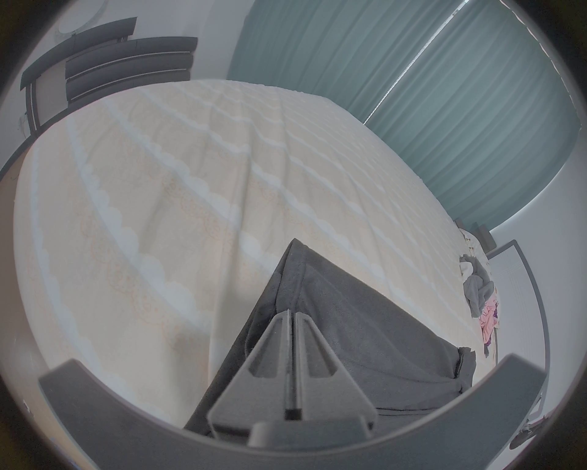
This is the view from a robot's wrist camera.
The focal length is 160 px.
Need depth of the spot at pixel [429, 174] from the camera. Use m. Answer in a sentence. The camera is separated from the spot at pixel [429, 174] by 1.112m.
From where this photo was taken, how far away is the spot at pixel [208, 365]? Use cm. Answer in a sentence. From where the picture was taken, the spot at pixel [208, 365] is about 7.6cm away.
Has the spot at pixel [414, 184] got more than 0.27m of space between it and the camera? Yes.
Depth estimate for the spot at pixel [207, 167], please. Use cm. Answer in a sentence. In camera coordinates, the spot at pixel [207, 167] has a depth of 14.9cm.
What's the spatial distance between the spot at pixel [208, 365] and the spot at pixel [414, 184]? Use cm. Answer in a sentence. As the crow flies, the spot at pixel [208, 365] to the spot at pixel [414, 184] is 91.8cm.
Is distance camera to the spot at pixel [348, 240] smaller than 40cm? Yes.
